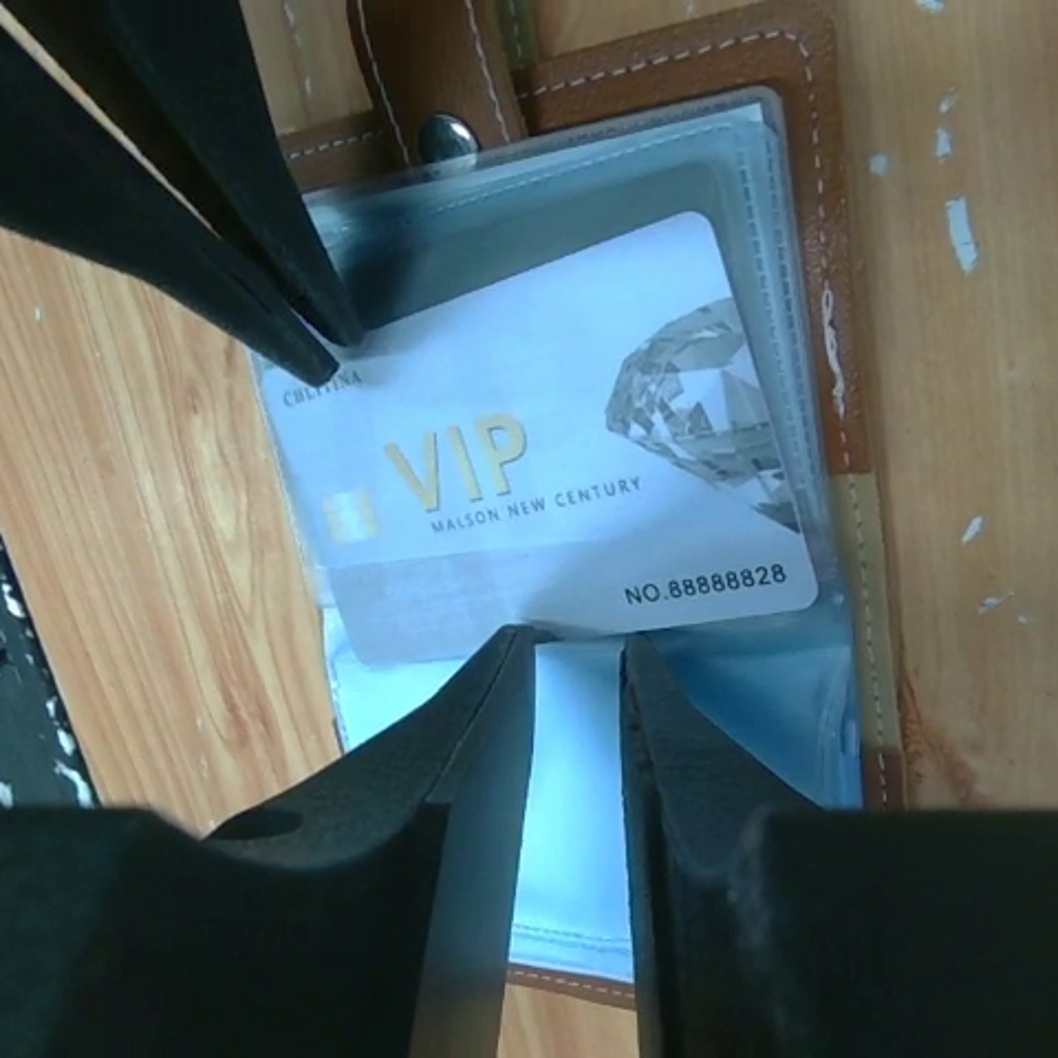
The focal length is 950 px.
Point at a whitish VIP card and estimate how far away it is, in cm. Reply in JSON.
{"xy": [536, 472], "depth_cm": 13.9}
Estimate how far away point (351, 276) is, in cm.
14.1
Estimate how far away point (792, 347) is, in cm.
11.9
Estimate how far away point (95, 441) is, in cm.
19.3
